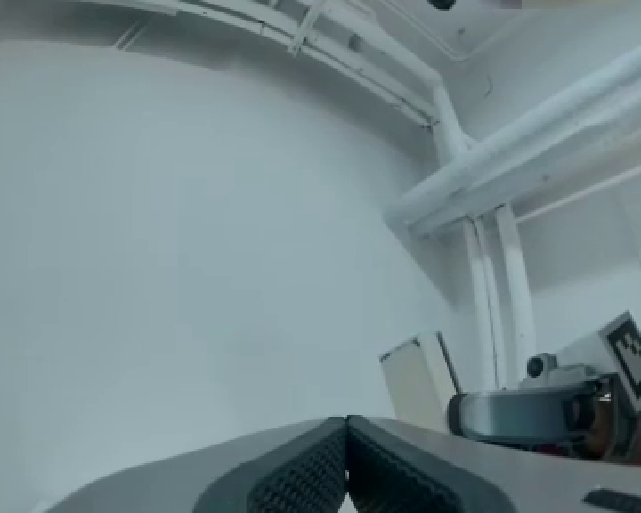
Operator: So how far is the spot at (x=583, y=310) from the spot at (x=497, y=205)? (Unit: meters)
Robot: They're about 0.67m apart.
Operator: So how far is the spot at (x=597, y=250) from the spot at (x=330, y=271)? (Unit: meters)
Robot: They're about 1.30m apart.
Operator: So how far is the spot at (x=218, y=203) from the spot at (x=241, y=88)? (Unit: meters)
Robot: They're about 0.74m apart.
Operator: is the spot at (x=330, y=271) further away than 2m from cam
Return a boolean.
Robot: False
Operator: Is the spot at (x=497, y=205) more distant from the camera than 2.6m? Return a boolean.
Robot: False
Operator: For the spot at (x=241, y=88) and the spot at (x=583, y=310), whose distance to the camera is larger?
Robot: The spot at (x=241, y=88) is the farther one.
Operator: Which object has the greater depth, the spot at (x=218, y=203) or the spot at (x=358, y=203)?
Robot: The spot at (x=358, y=203) is the farther one.
